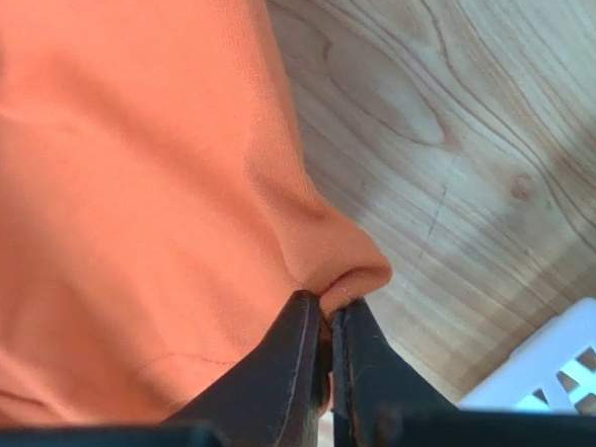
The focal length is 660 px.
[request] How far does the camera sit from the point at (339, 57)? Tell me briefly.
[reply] Measured from the camera, the point at (339, 57) is 17.3 cm away.
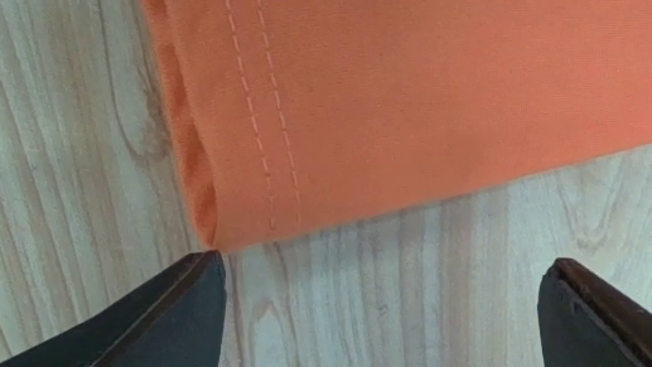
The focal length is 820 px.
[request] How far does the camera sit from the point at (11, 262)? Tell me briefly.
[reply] Measured from the camera, the point at (11, 262) is 16.7 cm away.
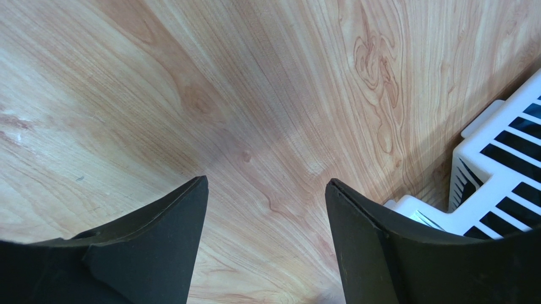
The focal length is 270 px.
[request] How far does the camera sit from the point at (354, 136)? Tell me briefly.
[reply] Measured from the camera, the point at (354, 136) is 21.5 cm away.
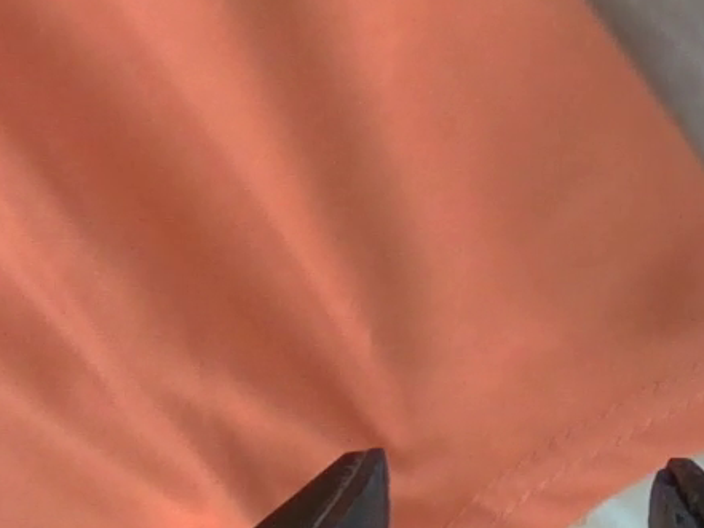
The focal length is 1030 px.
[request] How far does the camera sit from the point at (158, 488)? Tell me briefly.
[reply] Measured from the camera, the point at (158, 488) is 21.2 cm away.
